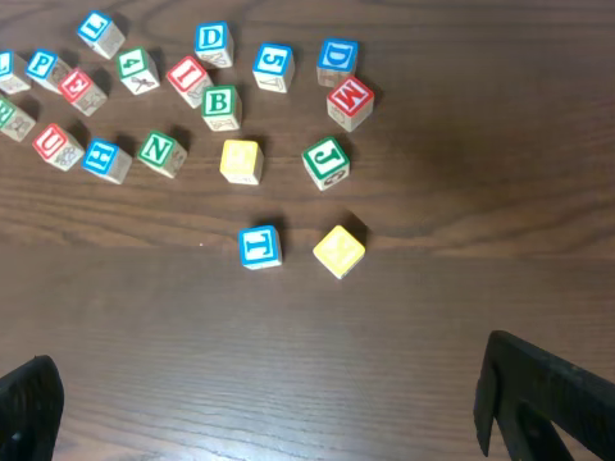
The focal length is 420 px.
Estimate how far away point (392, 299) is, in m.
0.342
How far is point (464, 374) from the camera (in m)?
0.320
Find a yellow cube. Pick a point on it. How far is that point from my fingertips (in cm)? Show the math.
Where the fingertips would meet: pixel (257, 381), depth ≈ 9.5 cm
Yellow cube: pixel (337, 251), depth ≈ 32.9 cm
Forward = object depth - fingertip depth = 32.9 - 9.5 = 23.4 cm
Right of the fingertips ≈ 6.2 cm
Down from the fingertips ≈ -1.6 cm
Total distance = √(forward² + right² + down²) = √(23.4² + 6.2² + (-1.6)²) = 24.3 cm
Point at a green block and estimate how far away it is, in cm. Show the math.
Pixel: (327, 159)
Edges: (310, 167), (341, 148)
Span in the image = √((341 - 310)² + (167 - 148)²) = 36 px
True span ≈ 3.0 cm
Depth = focal length × true span / span in the image = 420 × 3.0 / 36 = 35.0 cm
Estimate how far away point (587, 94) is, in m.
0.346
